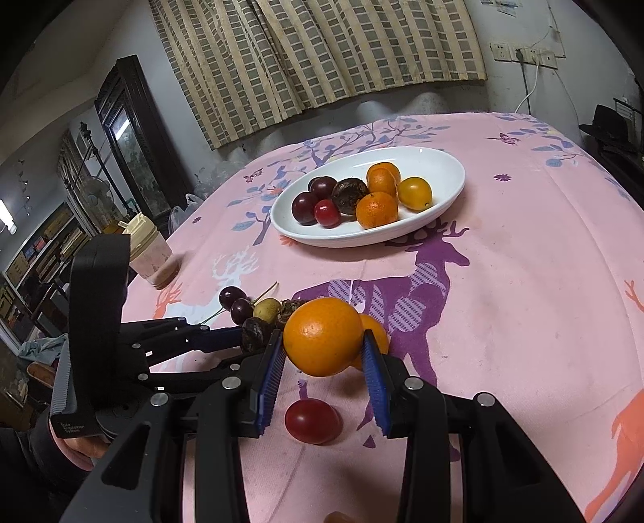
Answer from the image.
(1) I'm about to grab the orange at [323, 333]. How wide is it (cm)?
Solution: 3.8 cm.
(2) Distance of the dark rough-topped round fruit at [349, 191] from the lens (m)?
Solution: 0.257 m.
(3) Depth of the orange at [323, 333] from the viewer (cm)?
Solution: 10.3 cm.
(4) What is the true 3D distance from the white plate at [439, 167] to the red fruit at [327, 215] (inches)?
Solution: 6.8 in.
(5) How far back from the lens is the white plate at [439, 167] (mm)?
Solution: 292 mm.
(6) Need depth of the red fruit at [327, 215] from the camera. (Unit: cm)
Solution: 27.8 cm.
